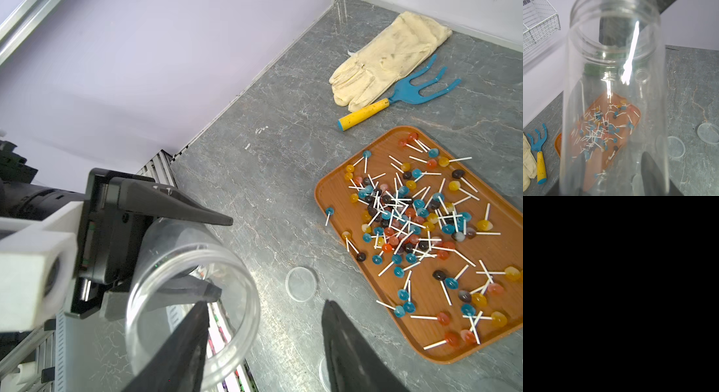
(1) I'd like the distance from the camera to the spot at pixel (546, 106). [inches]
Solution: About 21.2 in
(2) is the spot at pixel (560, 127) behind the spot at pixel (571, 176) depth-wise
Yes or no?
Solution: Yes
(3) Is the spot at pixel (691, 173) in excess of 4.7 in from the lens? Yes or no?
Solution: Yes
